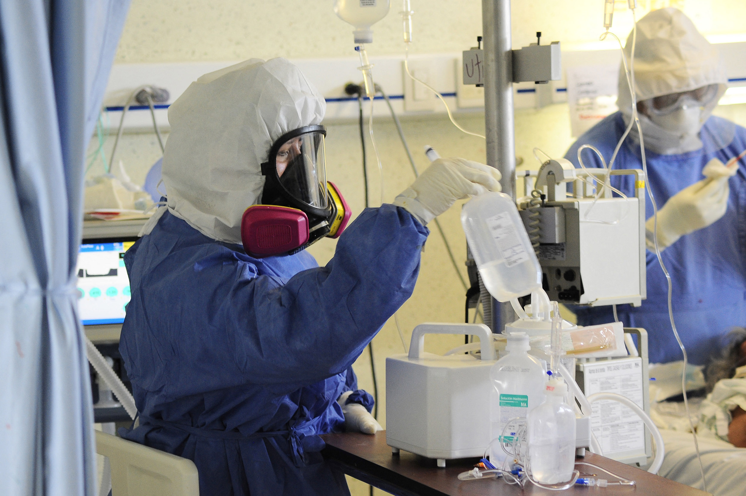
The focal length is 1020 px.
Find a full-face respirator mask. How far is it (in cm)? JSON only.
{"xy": [294, 198], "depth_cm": 176.7}
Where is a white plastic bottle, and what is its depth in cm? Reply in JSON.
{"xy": [513, 390], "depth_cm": 157.1}
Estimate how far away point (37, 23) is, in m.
1.25
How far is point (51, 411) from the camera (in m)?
1.27
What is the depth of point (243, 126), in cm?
173.8
